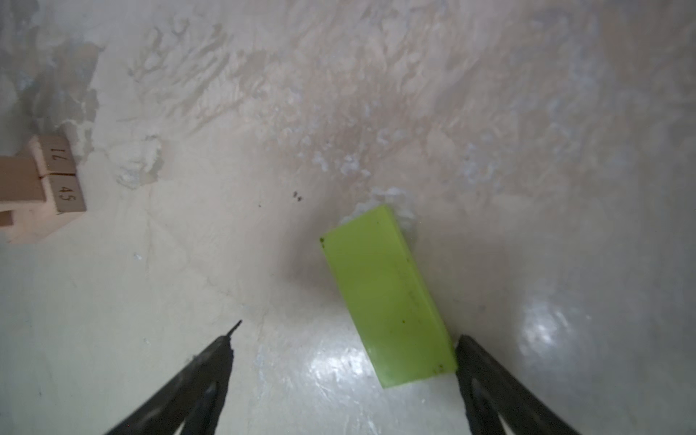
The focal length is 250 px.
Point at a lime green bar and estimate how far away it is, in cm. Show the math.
Pixel: (400, 325)
Edges: (352, 317), (424, 285)
Span in the image = √((424 - 352)² + (317 - 285)²) = 79 px
True span ≈ 3.1 cm
Distance from the camera = focal length · true span / span in the image = 250 · 3.1 / 79 = 9.8 cm
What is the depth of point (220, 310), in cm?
13.8
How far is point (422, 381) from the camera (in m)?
0.104
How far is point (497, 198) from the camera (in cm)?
9.0
